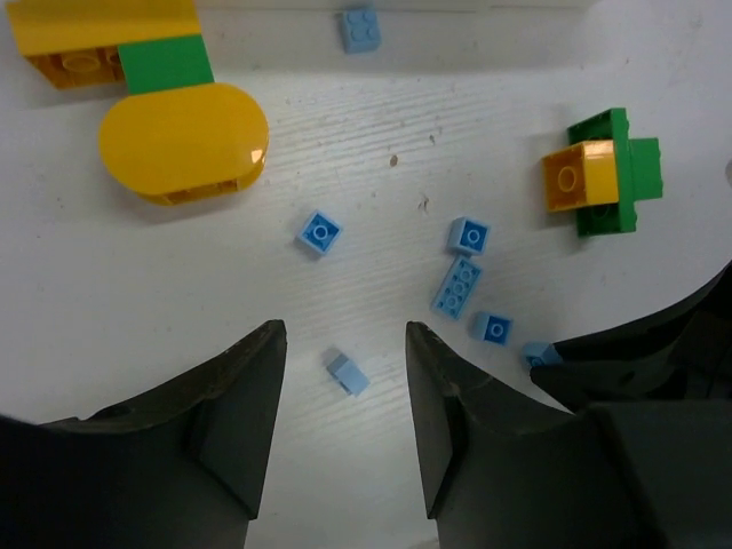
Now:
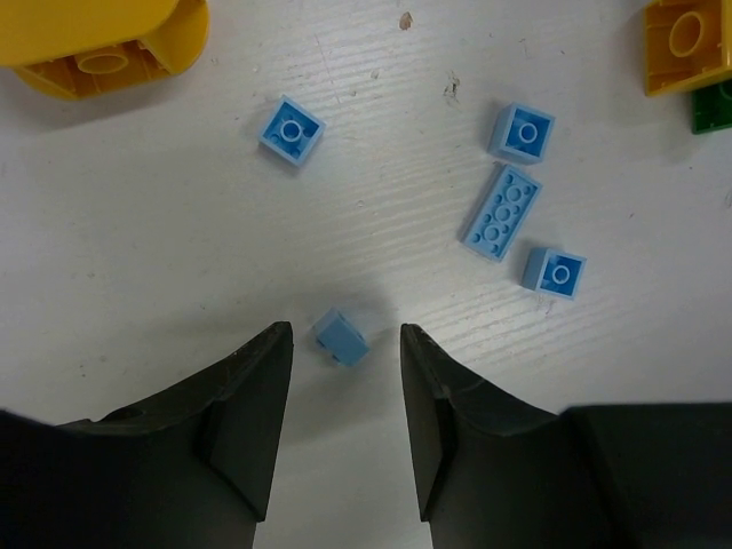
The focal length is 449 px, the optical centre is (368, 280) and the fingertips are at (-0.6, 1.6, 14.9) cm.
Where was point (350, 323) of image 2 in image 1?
[355, 363]
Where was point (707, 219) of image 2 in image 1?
[591, 292]
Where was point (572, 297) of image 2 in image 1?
[505, 346]
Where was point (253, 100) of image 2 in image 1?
[292, 208]
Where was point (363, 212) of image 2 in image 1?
[364, 286]
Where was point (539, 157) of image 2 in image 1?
[481, 251]
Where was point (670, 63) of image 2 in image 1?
[560, 193]
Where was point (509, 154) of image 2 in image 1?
[461, 249]
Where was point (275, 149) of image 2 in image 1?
[308, 243]
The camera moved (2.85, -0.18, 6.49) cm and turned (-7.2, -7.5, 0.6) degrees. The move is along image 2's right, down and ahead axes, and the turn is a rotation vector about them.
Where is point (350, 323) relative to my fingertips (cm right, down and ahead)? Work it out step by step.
Same point in image 1: (355, 363)
Lens distortion: small
Without the rotation = (355, 363) rotated by (7.2, 7.5, -0.6) degrees = (414, 306)
Parallax in x = 414 - 350 = 64 px
Pixels from centre = 414 - 368 = 46 px
Depth = (focal length × move right - pixels from centre × move ahead) / parallax = (449 × 2.85 - 46 × 6.49) / 64 = (1279.65 - 298.54) / 64 = 981.11 / 64 = 15.3 cm
Right of the camera = (x - centre x) × depth / focal length = (350 - 368) × 15.3 / 449 = -0.6 cm
Down from the camera = (y - centre y) × depth / focal length = (323 - 280) × 15.3 / 449 = 1.5 cm
From the fingertips = (right, down, depth) - fingertips = (-0.6, 1.5, 15.3) - (-0.6, 1.6, 14.9) = (0.0, -0.1, 0.4) cm
Between the fingers? yes
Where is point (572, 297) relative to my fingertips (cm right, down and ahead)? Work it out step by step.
Same point in image 1: (505, 346)
Lens distortion: small
Without the rotation = (505, 346) rotated by (7.2, 7.5, -0.6) degrees = (571, 289)
Parallax in y = 289 - 297 = -8 px, too small to triangulate
Depth ≈ 15.9 cm
Right of the camera = (x - centre x) × depth / focal length = (572 - 368) × 15.9 / 449 = 7.2 cm
Down from the camera = (y - centre y) × depth / focal length = (297 - 280) × 15.9 / 449 = 0.6 cm
From the fingertips = (right, down, depth) - fingertips = (7.2, 0.6, 15.9) - (-0.6, 1.6, 14.9) = (7.8, -1.0, 1.0) cm
Between the fingers? no
